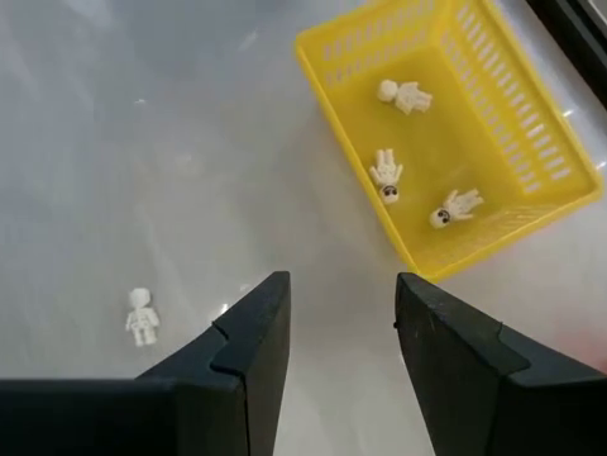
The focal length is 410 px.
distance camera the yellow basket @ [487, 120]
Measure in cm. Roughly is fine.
Estimated at 26 centimeters.

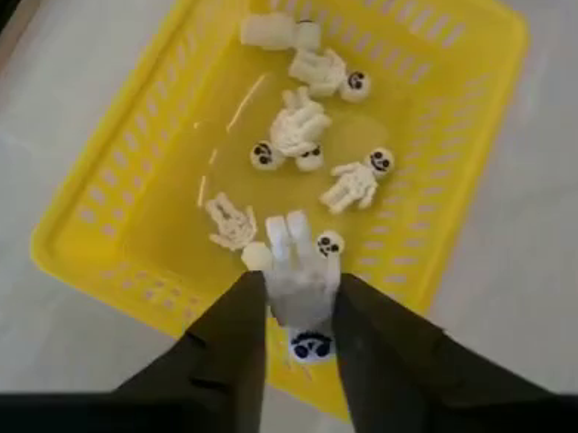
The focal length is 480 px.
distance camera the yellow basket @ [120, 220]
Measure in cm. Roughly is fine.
Estimated at 17 centimeters.

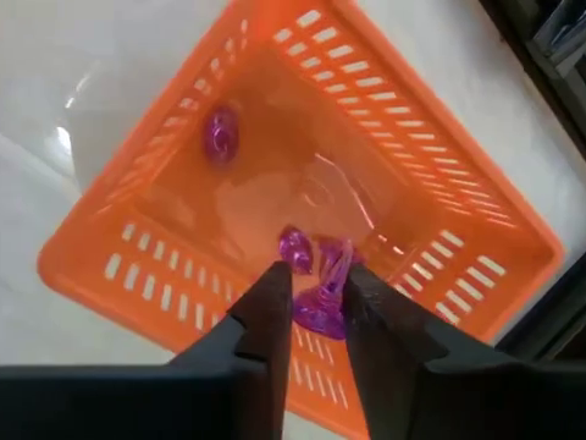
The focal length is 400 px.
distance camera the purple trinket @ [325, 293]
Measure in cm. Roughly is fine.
Estimated at 19 centimeters.

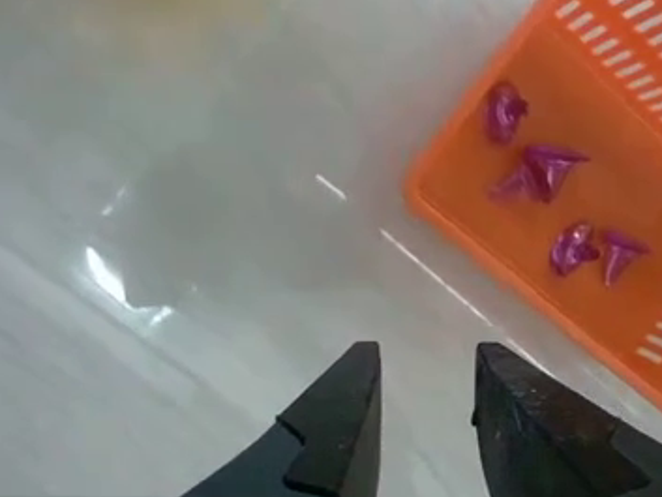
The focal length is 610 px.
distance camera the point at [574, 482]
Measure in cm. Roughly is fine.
Estimated at 7 centimeters.

